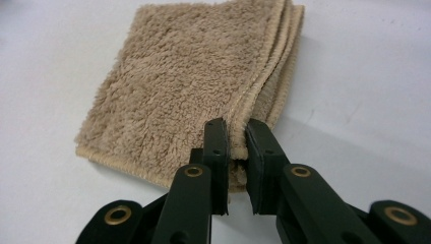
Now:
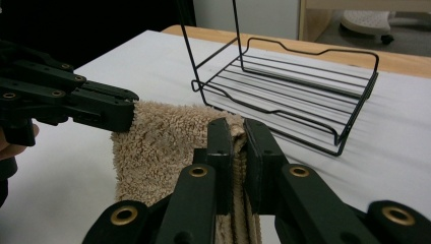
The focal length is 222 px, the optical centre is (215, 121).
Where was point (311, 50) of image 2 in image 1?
out of view
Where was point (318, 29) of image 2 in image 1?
out of view
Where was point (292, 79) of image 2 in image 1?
out of view
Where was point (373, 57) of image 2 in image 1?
out of view
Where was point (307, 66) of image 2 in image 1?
out of view
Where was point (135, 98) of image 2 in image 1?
moved
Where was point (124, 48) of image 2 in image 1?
out of view
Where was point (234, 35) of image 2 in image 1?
out of view
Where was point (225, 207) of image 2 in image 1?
on the gripper
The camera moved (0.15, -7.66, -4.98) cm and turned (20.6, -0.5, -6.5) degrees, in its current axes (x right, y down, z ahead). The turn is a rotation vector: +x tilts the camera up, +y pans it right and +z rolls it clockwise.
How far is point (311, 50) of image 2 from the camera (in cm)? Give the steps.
In image 1: out of view, so can't triangulate
Estimated depth: about 44.1 cm
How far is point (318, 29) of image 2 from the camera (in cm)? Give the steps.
In image 1: out of view, so can't triangulate
Estimated depth: about 164.3 cm
